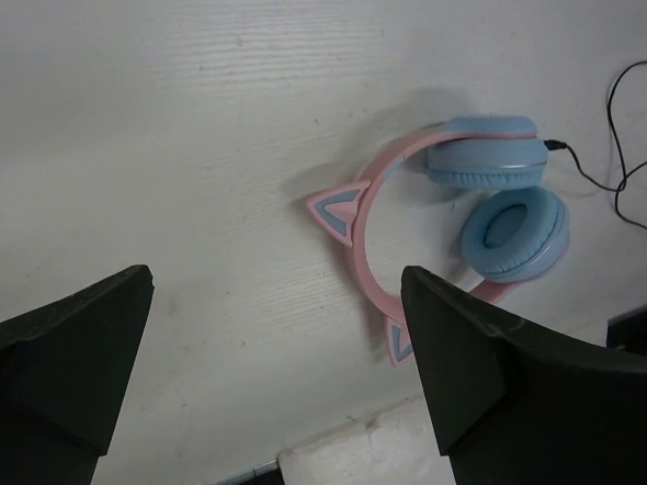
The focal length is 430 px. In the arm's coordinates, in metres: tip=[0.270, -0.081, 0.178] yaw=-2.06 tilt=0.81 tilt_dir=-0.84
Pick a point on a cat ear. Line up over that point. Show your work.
Cat ear: at (333, 207)
Spot straight below the gripper: (209, 217)
Offset right in the image ≈ 0.088 m
Offset up in the image ≈ 0.006 m
Image right, in the arm's axes = (cos(yaw), sin(yaw)) = (cos(-2.06), sin(-2.06)) = (-0.470, -0.883)
Image up, in the arm's axes = (-sin(yaw), cos(yaw)) = (0.883, -0.470)
Move = offset right · image right + offset up · image up = 0.088 · (-0.470, -0.883) + 0.006 · (0.883, -0.470) = (-0.036, -0.081) m
New position = tip + move = (0.270, -0.081) + (-0.036, -0.081) = (0.234, -0.162) m
Length of the move = √((-0.036)² + (-0.081)²) = 0.089 m
Lined up before moving (within 0.02 m)? 0.089 ≥ 0.02, so no
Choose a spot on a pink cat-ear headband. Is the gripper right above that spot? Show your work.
Pink cat-ear headband: at (497, 153)
Spot straight below the gripper: (209, 217)
Offset right in the image ≈ 0.198 m
Offset up in the image ≈ 0.045 m
Image right, in the arm's axes = (cos(yaw), sin(yaw)) = (cos(-2.06), sin(-2.06)) = (-0.470, -0.883)
Image up, in the arm's axes = (-sin(yaw), cos(yaw)) = (0.883, -0.470)
Move = offset right · image right + offset up · image up = 0.198 · (-0.470, -0.883) + 0.045 · (0.883, -0.470) = (-0.053, -0.196) m
New position = tip + move = (0.270, -0.081) + (-0.053, -0.196) = (0.217, -0.277) m
Length of the move = √((-0.053)² + (-0.196)²) = 0.203 m
Lined up (within 0.02 m)? 0.203 ≥ 0.02, so no
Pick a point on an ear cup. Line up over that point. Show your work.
Ear cup: at (517, 233)
Spot straight below the gripper: (209, 217)
Offset right in the image ≈ 0.237 m
Offset up in the image ≈ -0.018 m
Image right, in the arm's axes = (cos(yaw), sin(yaw)) = (cos(-2.06), sin(-2.06)) = (-0.470, -0.883)
Image up, in the arm's axes = (-sin(yaw), cos(yaw)) = (0.883, -0.470)
Move = offset right · image right + offset up · image up = 0.237 · (-0.470, -0.883) + (-0.018) · (0.883, -0.470) = (-0.127, -0.201) m
New position = tip + move = (0.270, -0.081) + (-0.127, -0.201) = (0.143, -0.282) m
Length of the move = √((-0.127)² + (-0.201)²) = 0.238 m
Lined up before moving (within 0.02 m)? 0.238 ≥ 0.02, so no
